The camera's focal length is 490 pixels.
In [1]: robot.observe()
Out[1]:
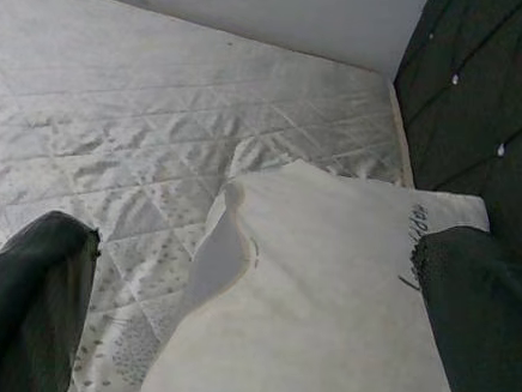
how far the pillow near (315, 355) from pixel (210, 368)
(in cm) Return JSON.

{"result_cm": 8}

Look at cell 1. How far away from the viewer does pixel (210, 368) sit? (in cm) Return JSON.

{"result_cm": 34}

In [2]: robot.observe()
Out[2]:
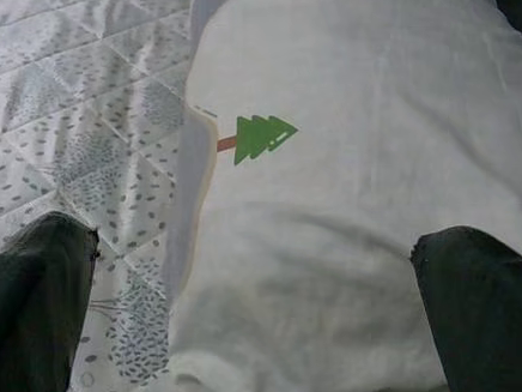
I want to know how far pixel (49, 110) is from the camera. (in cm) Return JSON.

{"result_cm": 53}

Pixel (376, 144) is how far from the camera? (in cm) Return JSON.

{"result_cm": 32}

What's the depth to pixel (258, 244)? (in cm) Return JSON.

{"result_cm": 31}

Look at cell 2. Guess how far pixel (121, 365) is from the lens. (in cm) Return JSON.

{"result_cm": 36}

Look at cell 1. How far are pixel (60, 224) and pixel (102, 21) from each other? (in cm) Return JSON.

{"result_cm": 118}

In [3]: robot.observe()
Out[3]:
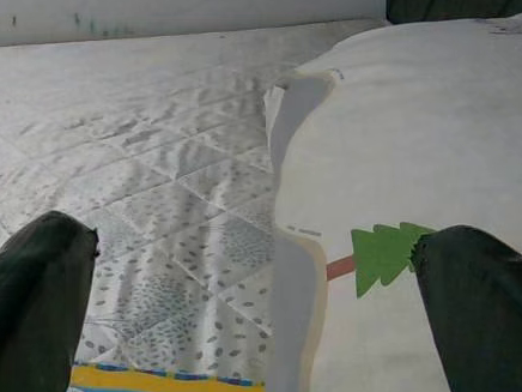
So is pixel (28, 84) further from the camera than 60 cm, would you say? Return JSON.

{"result": true}

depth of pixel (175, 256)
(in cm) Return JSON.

{"result_cm": 46}

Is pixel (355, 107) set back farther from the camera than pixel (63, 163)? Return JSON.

{"result": false}

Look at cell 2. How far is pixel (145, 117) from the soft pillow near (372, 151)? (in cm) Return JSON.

{"result_cm": 31}

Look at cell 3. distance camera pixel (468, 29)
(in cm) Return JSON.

{"result_cm": 44}

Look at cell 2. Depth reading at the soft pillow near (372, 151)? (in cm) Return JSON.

{"result_cm": 32}

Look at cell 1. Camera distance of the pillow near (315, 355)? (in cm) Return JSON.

{"result_cm": 34}

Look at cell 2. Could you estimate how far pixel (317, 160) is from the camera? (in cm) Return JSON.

{"result_cm": 32}

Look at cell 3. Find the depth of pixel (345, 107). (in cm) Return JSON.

{"result_cm": 37}

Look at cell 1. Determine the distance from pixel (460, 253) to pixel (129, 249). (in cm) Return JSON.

{"result_cm": 55}

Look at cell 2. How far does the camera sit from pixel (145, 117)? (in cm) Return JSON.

{"result_cm": 55}

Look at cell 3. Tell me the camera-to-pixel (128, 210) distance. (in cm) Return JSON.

{"result_cm": 54}

